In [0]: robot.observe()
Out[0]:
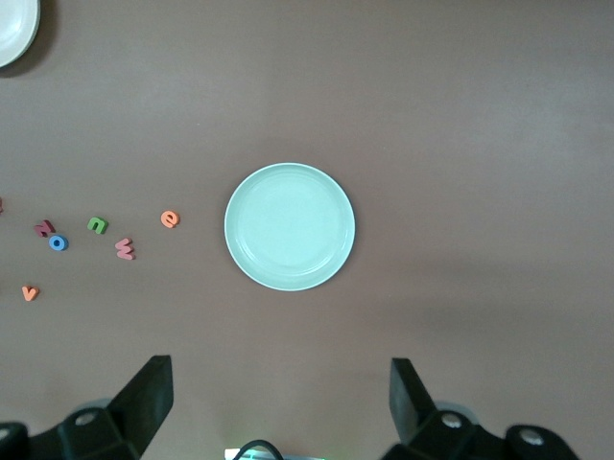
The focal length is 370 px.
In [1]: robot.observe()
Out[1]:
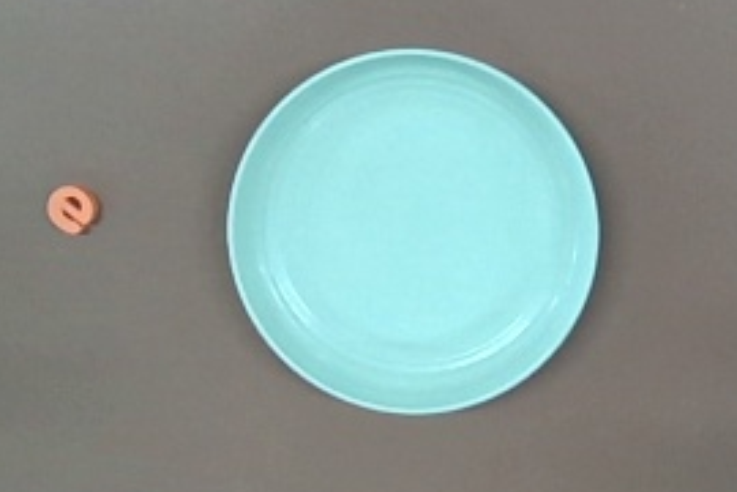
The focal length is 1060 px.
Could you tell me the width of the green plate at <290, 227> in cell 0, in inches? 7.9 in
